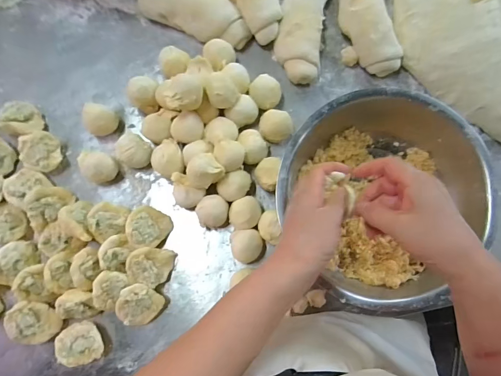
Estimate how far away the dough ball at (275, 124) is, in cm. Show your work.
Endpoints: (258, 126), (293, 126)
True size ≈ 5.3 cm
Apparent size = 293 − 258 = 35 px
Focal length ≈ 320 px
Distance from the camera = focal length × true size / apparent size = 320 × 5.3 / 35 = 48.5 cm
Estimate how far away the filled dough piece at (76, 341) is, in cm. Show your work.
Endpoints: (53, 343), (104, 343)
True size ≈ 6.8 cm
Apparent size = 104 − 53 = 51 px
Distance from the camera = focal length × true size / apparent size = 320 × 6.8 / 51 = 42.7 cm
